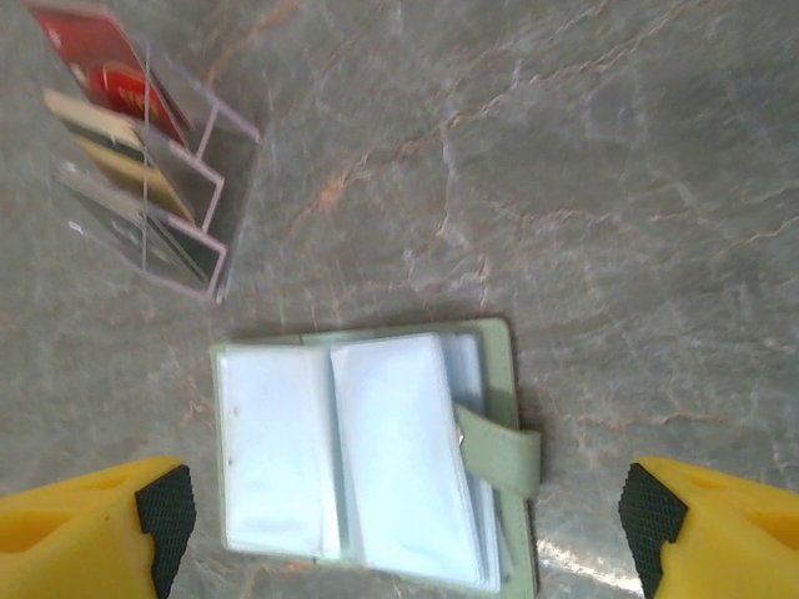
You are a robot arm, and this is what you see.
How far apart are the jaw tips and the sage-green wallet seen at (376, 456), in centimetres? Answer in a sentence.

The Euclidean distance from the gripper fingertips to the sage-green wallet seen at (376, 456) is 10.7 centimeters.

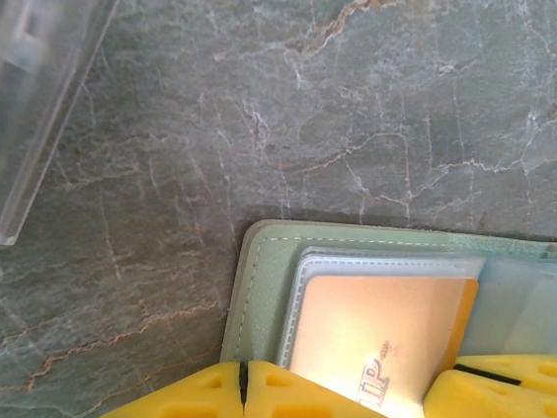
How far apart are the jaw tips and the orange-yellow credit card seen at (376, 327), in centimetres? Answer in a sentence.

The Euclidean distance from the gripper fingertips to the orange-yellow credit card seen at (376, 327) is 3.7 centimeters.

